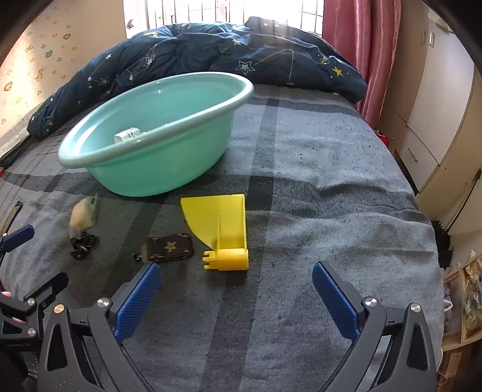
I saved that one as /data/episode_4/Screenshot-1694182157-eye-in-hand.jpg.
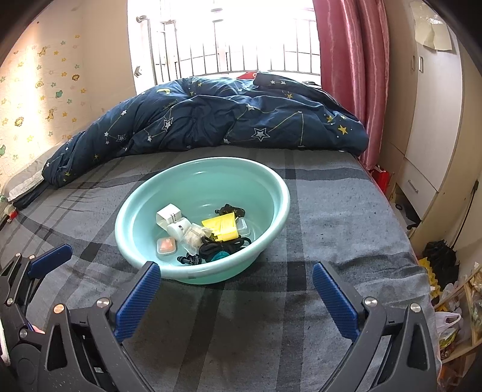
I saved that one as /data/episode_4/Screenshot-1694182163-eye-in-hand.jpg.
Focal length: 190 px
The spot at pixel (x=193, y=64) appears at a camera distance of 1.353 m.
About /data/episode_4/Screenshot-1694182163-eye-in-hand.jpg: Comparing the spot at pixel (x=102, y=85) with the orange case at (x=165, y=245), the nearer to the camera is the orange case at (x=165, y=245).
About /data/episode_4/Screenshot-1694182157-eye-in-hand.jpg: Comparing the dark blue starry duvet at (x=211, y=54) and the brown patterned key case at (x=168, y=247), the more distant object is the dark blue starry duvet.
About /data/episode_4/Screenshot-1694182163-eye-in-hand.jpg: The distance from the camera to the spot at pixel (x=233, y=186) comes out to 0.331 m.
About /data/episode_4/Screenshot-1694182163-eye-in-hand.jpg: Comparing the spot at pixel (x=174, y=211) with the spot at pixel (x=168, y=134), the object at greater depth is the spot at pixel (x=168, y=134).
